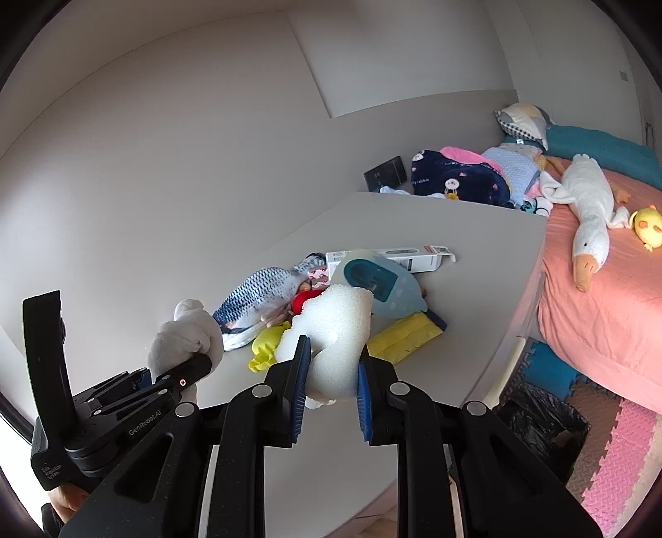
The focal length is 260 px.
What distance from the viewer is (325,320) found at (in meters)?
0.122

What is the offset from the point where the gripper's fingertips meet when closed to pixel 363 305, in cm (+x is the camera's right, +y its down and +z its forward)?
(1.4, -2.3, -0.6)

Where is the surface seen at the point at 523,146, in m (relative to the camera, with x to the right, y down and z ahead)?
(1.224, -0.840, 1.106)

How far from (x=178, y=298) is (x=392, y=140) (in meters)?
0.743

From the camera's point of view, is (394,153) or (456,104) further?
(456,104)

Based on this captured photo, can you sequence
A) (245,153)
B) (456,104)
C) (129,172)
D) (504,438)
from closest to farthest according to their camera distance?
(504,438) → (129,172) → (245,153) → (456,104)

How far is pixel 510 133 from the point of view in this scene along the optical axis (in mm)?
1231

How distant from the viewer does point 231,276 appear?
0.526 meters

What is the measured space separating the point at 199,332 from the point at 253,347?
129mm

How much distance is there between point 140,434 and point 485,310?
315 mm

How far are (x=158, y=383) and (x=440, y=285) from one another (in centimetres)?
30.7

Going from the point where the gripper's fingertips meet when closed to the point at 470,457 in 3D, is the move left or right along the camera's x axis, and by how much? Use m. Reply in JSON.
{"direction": "right", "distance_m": 0.038}

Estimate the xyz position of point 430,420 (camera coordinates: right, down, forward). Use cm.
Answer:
(2.9, 4.2, 6.3)

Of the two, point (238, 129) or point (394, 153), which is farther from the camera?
point (394, 153)

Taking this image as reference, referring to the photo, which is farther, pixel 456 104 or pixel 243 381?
pixel 456 104

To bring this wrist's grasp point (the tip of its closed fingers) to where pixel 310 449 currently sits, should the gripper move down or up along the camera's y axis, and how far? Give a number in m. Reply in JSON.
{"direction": "down", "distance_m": 0.118}

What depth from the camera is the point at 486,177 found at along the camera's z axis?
54.0 centimetres

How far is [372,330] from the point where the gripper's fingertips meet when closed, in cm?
16.0

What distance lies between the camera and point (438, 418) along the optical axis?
0.228ft

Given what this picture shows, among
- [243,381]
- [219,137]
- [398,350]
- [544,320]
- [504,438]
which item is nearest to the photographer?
[504,438]

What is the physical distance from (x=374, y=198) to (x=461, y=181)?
249 millimetres

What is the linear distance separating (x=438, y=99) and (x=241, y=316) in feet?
3.562

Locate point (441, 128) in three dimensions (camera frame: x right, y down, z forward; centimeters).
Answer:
(45.1, -61.2, 84.2)

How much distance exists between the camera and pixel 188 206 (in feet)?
1.429

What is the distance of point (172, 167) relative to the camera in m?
0.389

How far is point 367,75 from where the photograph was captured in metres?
0.579

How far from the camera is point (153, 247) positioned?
1.353 feet
